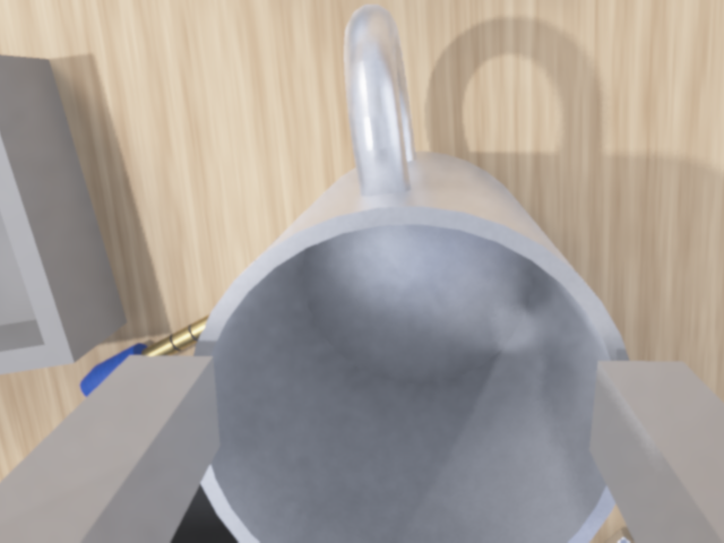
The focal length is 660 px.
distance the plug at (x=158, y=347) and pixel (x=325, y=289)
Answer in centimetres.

Approx. 5.9 cm.

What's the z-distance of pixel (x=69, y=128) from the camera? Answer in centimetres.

Approx. 21.6 cm.

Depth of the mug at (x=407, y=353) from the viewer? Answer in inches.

Approx. 8.7 in.

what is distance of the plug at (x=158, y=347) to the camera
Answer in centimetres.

Approx. 22.4 cm.

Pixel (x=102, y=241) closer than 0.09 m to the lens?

No.

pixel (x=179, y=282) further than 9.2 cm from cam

Yes.

